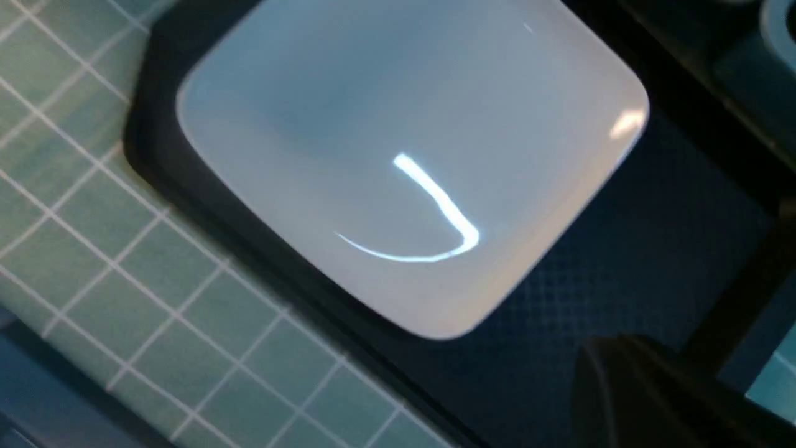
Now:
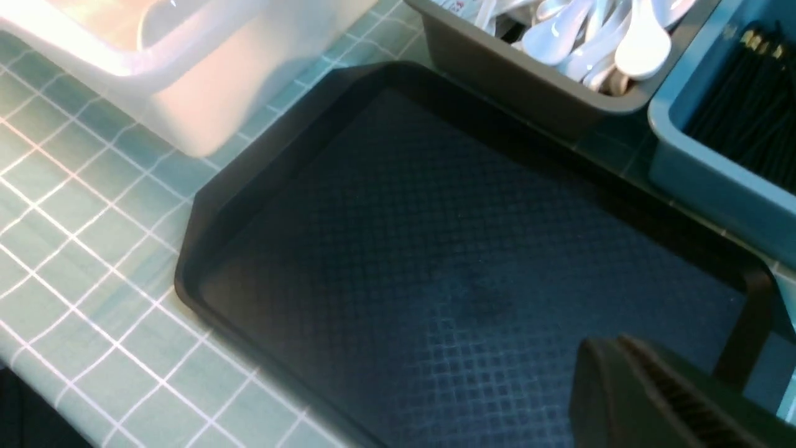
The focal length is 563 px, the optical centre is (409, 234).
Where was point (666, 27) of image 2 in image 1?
out of view
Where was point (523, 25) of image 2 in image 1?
out of view
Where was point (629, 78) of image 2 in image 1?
out of view
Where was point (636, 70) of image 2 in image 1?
out of view
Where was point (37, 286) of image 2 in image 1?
out of view
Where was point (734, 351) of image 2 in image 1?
[750, 277]
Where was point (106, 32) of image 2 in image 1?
out of view
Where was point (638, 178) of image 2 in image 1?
[696, 59]
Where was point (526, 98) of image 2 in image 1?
out of view
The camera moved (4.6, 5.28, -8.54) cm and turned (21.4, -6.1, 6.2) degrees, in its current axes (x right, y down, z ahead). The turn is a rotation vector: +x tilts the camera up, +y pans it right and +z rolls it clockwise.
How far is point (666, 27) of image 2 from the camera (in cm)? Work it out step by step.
In image 1: out of view, so can't triangulate
Depth ≈ 46.2 cm
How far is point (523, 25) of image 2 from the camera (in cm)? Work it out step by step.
In image 1: out of view, so can't triangulate
Depth ≈ 50.6 cm
